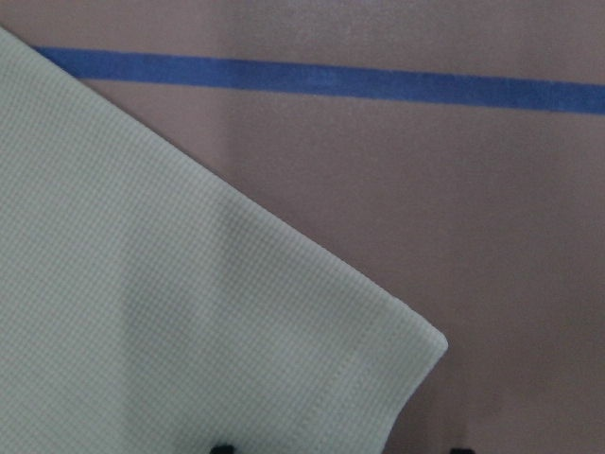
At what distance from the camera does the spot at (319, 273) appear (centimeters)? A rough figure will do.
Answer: 15
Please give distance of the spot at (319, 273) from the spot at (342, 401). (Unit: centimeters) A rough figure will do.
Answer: 4
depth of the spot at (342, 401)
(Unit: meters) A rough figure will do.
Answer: 0.15
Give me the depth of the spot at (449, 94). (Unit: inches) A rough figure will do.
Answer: 6
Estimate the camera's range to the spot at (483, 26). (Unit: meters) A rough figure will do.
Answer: 0.15
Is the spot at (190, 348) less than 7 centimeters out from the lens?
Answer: no
